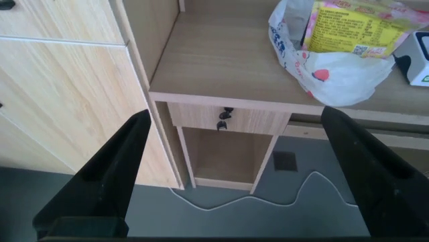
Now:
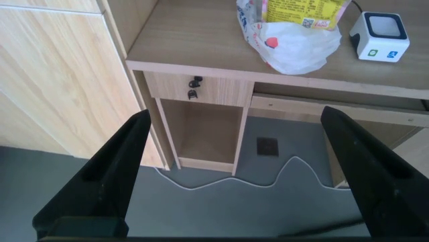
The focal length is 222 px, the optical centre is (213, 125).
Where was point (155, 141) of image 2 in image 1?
[172, 164]
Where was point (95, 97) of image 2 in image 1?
[111, 125]
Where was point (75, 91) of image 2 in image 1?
[89, 120]
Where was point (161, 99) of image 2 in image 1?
[184, 127]
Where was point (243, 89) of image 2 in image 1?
[278, 119]
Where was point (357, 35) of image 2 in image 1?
[406, 57]
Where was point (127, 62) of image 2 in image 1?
[150, 93]
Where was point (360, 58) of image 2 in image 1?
[412, 84]
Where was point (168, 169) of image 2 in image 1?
[183, 189]
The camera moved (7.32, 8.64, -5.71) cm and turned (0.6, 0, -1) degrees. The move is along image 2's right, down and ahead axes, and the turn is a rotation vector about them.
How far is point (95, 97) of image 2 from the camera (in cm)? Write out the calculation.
Same point in image 1: (111, 125)
Lens distortion: small
With the camera's turn undone = (111, 125) rotated by (-0.6, 0, 1) degrees = (111, 126)
Disparity in y = 126 - 97 = 29 px
Pixels from centre = 126 - 125 = 1 px
Depth = (focal length × move down - pixels from centre × move ahead) / disparity = (222 × 8.64 - 1 × (-5.71)) / 29 = (1918.08 - (-5.71)) / 29 = 1923.79 / 29 = 66.3 cm
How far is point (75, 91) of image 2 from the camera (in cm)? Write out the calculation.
Same point in image 1: (89, 120)
Lens distortion: small
With the camera's turn undone = (89, 120) rotated by (-0.6, 0, 1) degrees = (89, 120)
Disparity in y = 120 - 91 = 29 px
Pixels from centre = 120 - 125 = -5 px
Depth = (focal length × move down - pixels from centre × move ahead) / disparity = (222 × 8.64 - (-5) × (-5.71)) / 29 = (1918.08 - 28.55) / 29 = 1889.53 / 29 = 65.2 cm
